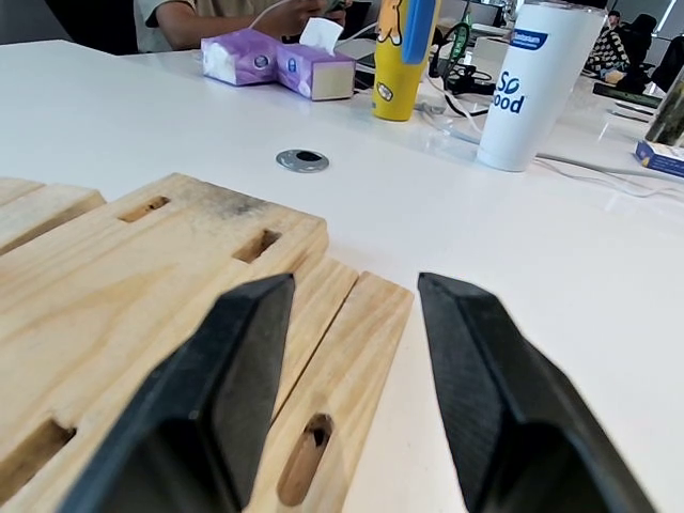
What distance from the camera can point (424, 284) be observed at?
0.326ft

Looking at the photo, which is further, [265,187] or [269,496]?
[265,187]

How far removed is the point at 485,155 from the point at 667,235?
0.207 metres

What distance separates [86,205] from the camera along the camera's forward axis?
21.3 centimetres

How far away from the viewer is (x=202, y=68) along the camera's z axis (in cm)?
64.9

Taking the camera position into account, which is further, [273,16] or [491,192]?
[273,16]

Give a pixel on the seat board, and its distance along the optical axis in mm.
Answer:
[140, 258], 179 mm

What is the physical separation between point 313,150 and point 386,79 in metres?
0.206

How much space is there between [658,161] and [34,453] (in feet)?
2.338

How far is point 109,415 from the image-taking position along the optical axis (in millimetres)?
117

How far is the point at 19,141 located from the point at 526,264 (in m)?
0.484

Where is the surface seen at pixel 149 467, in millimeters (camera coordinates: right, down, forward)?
(-31, 30, 50)

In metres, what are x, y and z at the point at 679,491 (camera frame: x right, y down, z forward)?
(0.148, 0.098, 0.138)

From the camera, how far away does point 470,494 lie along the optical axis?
6.7 centimetres

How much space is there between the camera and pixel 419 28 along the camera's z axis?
1.341 ft

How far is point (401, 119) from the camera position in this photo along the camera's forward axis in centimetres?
53.1

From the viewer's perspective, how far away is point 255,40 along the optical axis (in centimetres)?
58.3

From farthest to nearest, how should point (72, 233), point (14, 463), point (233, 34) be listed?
1. point (233, 34)
2. point (72, 233)
3. point (14, 463)
